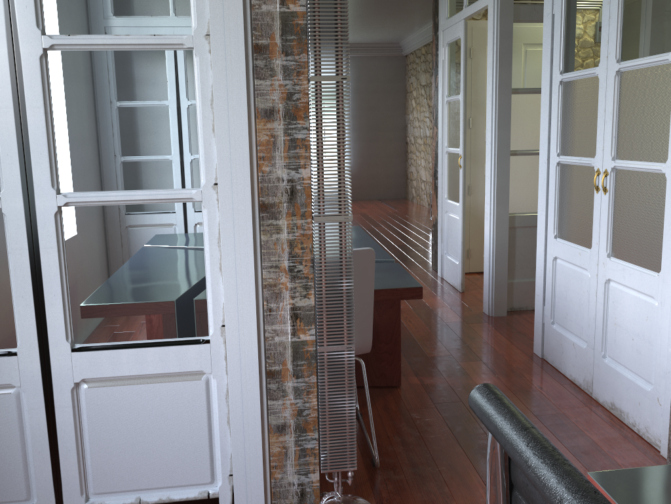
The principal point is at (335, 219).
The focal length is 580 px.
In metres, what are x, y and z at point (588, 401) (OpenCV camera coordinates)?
(1.25, 0.90, 2.86)

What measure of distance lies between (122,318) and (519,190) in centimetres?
319

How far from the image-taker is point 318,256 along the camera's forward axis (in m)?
1.71

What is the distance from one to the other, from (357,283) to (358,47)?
378 inches

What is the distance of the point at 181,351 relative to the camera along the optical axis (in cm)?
174

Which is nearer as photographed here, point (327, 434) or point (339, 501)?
point (339, 501)

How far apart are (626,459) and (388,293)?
1.16 meters

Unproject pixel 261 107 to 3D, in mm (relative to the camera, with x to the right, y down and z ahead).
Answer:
(-211, -316, 1645)

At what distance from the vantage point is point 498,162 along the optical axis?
4024mm

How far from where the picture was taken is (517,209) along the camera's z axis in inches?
166

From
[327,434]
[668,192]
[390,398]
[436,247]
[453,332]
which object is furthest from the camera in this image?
[436,247]

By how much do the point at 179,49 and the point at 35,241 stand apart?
0.68 m

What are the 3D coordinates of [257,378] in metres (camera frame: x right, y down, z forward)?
(-0.24, 0.49, 1.77)

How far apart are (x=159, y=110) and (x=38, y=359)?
805 mm

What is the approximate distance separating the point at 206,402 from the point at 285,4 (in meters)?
1.20

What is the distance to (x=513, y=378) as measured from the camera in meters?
3.14

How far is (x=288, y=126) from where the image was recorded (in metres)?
1.66

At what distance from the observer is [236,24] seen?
5.30 feet

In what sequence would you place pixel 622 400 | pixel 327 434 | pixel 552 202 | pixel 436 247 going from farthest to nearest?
pixel 436 247
pixel 552 202
pixel 622 400
pixel 327 434

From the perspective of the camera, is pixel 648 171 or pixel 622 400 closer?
pixel 648 171

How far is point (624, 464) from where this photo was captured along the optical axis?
2317 millimetres

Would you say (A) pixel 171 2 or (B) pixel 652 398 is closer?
(A) pixel 171 2

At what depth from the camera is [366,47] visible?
11.1 metres
